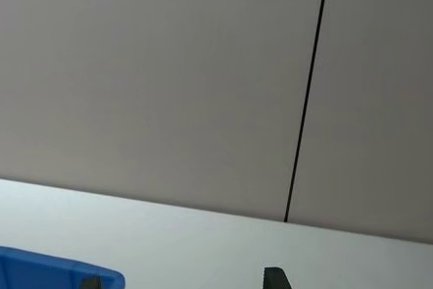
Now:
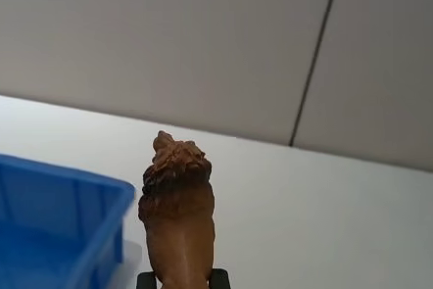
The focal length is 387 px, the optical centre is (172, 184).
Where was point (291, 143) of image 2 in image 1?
[285, 219]
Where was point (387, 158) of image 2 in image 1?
[379, 229]
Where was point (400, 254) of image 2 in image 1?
out of view
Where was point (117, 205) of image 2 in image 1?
out of view
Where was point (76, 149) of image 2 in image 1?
[80, 233]
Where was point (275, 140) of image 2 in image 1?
[270, 216]
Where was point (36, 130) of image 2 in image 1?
[44, 216]
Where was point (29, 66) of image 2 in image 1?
[40, 155]
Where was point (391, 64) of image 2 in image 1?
[368, 143]
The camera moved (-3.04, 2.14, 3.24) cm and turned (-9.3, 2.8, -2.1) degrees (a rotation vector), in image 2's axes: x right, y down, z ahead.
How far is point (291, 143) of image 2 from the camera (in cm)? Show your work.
Same point in image 1: (285, 219)
Lens distortion: small
With the camera's turn undone = (285, 219) rotated by (9.3, -2.8, 2.1) degrees = (264, 160)
Parallax in x = 264 − 291 = -27 px
Pixels from centre = 264 − 172 = 92 px
Depth = (focal length × move right − pixels from centre × move ahead) / parallax = (387 × (-3.04) − 92 × 3.24) / (-27) = (-1176.48 − 298.08) / (-27) = -1474.56 / (-27) = 54.6 cm
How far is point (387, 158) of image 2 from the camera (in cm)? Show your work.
Same point in image 1: (379, 229)
Lens distortion: small
With the camera's turn undone = (379, 229) rotated by (9.3, -2.8, 2.1) degrees = (353, 173)
Parallax in x = 353 − 387 = -34 px
Pixels from centre = 353 − 172 = 181 px
Depth = (focal length × move right − pixels from centre × move ahead) / parallax = (387 × (-3.04) − 181 × 3.24) / (-34) = (-1176.48 − 586.44) / (-34) = -1762.92 / (-34) = 51.9 cm
